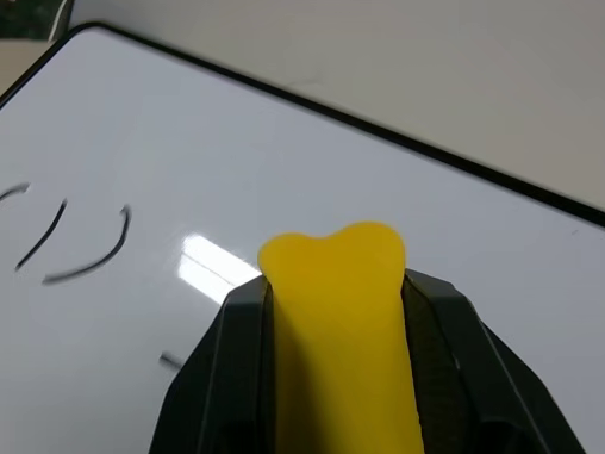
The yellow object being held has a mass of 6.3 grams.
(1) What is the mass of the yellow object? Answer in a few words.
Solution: 6.3 grams
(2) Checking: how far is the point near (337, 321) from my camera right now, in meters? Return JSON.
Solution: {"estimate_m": 0.093}
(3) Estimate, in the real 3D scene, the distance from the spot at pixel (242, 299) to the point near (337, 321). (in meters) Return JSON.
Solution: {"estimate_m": 0.020}
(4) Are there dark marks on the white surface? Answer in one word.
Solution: Yes
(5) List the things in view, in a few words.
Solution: Yellow object, dark gripper, white black-edged surface, dark strokes
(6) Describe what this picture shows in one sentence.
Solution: A dark gripper holds a yellow object with a wavy top edge in front of a white surface that has a black border and a few dark strokes on it.
